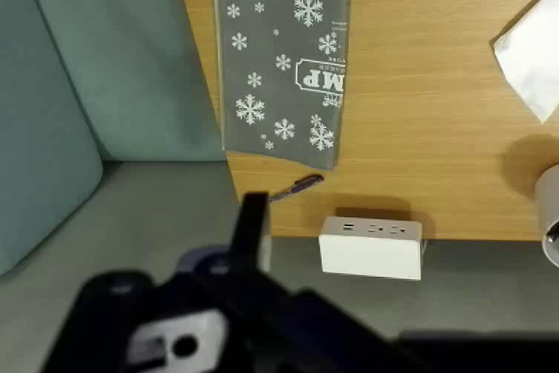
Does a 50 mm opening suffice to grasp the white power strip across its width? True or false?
False
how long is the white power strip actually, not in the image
142 mm
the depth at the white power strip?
752 mm
